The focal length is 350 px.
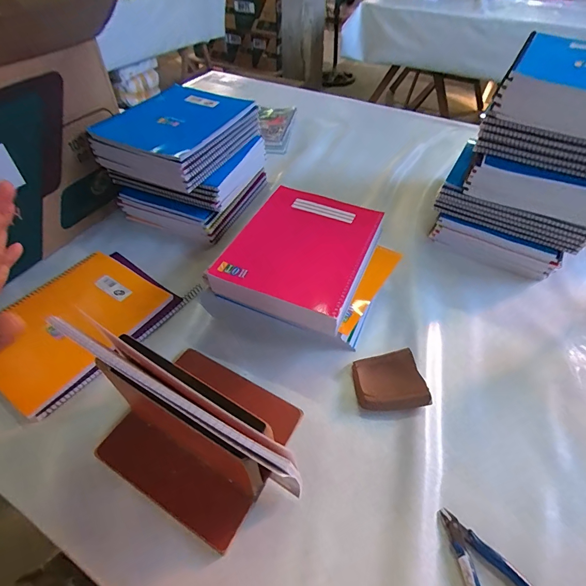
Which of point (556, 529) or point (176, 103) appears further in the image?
point (176, 103)

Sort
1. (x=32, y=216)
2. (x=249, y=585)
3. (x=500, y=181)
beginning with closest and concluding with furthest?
1. (x=249, y=585)
2. (x=500, y=181)
3. (x=32, y=216)

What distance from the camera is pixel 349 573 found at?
365 millimetres

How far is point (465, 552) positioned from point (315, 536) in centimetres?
16.0

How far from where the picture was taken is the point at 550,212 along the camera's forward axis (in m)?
0.586

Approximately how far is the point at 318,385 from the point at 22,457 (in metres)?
0.402

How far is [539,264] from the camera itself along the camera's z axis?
0.634 metres

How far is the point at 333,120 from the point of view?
1.055m

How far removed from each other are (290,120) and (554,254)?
78.7 cm

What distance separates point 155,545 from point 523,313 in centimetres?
63.8

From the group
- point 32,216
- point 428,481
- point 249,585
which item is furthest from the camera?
point 32,216

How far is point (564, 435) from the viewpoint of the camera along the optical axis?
0.464 m

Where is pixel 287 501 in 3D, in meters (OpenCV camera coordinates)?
(-0.007, 0.244, 0.408)

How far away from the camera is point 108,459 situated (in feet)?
1.433

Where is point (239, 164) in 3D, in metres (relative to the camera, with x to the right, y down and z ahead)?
(-0.107, -0.256, 0.695)

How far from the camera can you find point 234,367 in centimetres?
53.5

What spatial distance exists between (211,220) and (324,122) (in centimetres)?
58.1

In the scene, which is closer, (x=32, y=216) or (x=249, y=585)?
(x=249, y=585)

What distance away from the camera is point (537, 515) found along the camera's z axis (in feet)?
1.320

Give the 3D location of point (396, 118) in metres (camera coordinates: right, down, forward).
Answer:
(0.312, -0.527, 1.049)

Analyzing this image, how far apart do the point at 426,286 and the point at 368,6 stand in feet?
8.065

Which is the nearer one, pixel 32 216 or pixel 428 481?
pixel 428 481

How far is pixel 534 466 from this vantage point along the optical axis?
43.8cm
